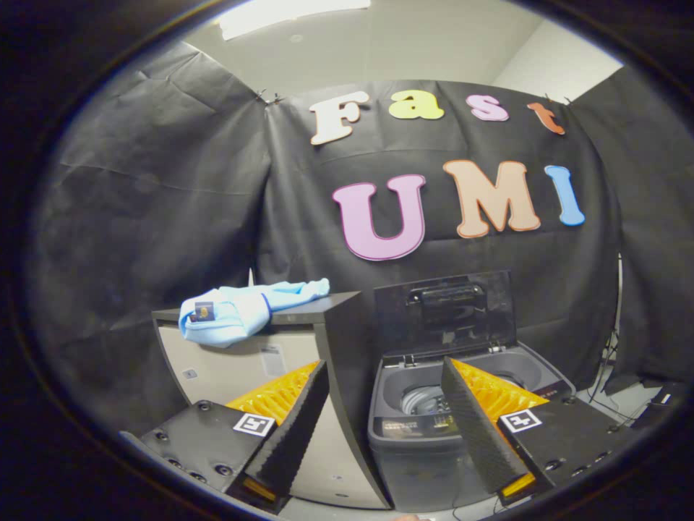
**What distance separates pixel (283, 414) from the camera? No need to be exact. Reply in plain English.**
About 8 cm.

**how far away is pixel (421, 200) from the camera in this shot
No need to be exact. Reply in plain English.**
Maybe 72 cm.

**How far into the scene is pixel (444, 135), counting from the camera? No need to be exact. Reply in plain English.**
That's 73 cm.

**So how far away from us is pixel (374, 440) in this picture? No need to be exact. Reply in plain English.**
The camera is 26 cm from pixel (374, 440).

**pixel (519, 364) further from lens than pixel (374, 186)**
no

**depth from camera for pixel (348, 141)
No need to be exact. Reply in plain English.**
82 cm.

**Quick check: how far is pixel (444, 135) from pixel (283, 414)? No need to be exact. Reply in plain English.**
They're about 98 cm apart.

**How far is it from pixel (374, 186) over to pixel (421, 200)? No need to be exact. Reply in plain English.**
Around 17 cm, point to point.

